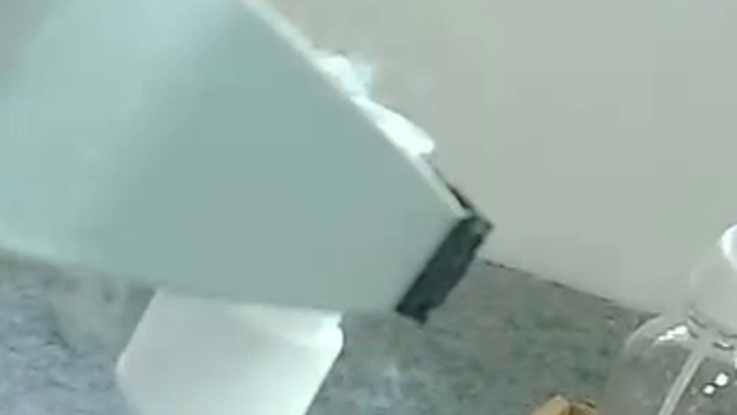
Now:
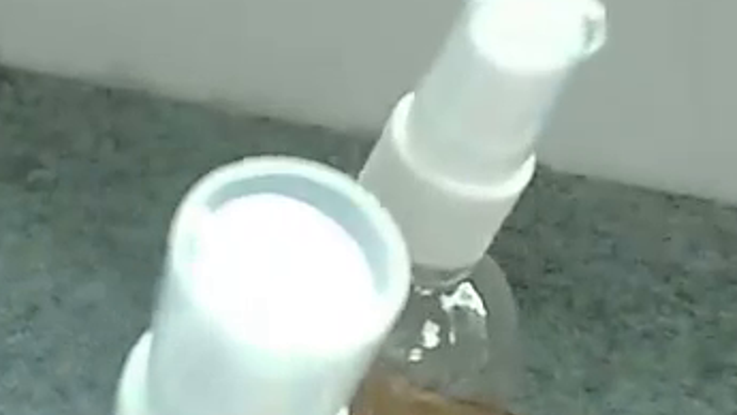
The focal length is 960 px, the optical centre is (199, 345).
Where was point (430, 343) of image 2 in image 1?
[721, 383]
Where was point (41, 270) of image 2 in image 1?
[381, 352]
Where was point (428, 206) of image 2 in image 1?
out of view
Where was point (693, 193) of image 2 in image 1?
out of view
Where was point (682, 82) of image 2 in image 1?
out of view
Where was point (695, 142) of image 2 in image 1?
out of view
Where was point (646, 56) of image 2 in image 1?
out of view
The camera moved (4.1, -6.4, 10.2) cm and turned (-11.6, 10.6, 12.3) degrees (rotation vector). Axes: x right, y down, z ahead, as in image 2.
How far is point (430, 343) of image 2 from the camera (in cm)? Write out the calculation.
Match in image 1: (721, 383)
Lens distortion: small
Without the rotation = (721, 383) rotated by (11.6, -10.6, -12.3) degrees = (496, 104)
Shift in y = 104 - 343 = -239 px
Pixels from centre = 104 - 345 = -241 px
Depth = (focal length * move down - pixels from centre * move ahead) / shift = (960 * (-6.4) - (-241) * 10.2) / (-239) = (-6144 - (-2458.2)) / (-239) = -3685.8 / (-239) = 15.4 cm
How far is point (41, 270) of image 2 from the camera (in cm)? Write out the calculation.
Match in image 1: (381, 352)
Lens distortion: small
Without the rotation = (381, 352) rotated by (11.6, -10.6, -12.3) degrees = (180, 137)
Shift in x = 180 - 41 = 139 px
Pixels from centre = 180 - 199 = -19 px
Depth = (focal length * move right - pixels from centre * move ahead) / shift = (960 * 4.1 - (-19) * 10.2) / 139 = (3936 - (-193.8)) / 139 = 4129.8 / 139 = 29.7 cm
